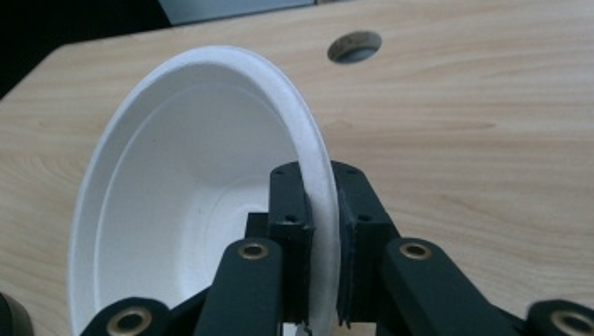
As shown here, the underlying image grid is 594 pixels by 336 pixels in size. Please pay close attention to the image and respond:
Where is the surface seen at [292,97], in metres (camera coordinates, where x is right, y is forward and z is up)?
(-0.001, 0.104, 0.020)

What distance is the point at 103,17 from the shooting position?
1498 millimetres

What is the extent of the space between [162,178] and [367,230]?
0.15m

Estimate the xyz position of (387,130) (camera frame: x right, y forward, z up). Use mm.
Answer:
(63, 259, 26)

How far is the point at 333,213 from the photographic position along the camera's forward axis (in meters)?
0.09

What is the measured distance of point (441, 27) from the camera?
1.022 feet

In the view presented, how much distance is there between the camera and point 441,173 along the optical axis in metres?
0.22

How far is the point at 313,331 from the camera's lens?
0.281ft

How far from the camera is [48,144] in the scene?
40.6 cm

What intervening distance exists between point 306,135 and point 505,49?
0.24 meters

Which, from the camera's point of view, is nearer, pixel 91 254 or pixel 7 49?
pixel 91 254

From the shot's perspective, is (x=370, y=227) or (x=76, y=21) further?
(x=76, y=21)

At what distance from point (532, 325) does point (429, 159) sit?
186 mm

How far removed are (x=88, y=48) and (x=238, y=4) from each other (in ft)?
4.04

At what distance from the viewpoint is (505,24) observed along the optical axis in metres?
0.29

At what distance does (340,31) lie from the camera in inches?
14.13

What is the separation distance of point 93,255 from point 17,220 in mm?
217

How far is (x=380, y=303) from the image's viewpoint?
80 millimetres

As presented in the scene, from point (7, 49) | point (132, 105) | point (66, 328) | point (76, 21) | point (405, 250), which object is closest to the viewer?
point (405, 250)

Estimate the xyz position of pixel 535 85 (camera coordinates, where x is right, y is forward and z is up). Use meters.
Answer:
(0.155, 0.243, 0.054)

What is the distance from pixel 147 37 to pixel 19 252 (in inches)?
12.84

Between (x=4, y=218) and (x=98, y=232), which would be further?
(x=4, y=218)

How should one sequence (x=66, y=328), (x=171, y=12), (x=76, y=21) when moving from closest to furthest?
(x=66, y=328), (x=76, y=21), (x=171, y=12)
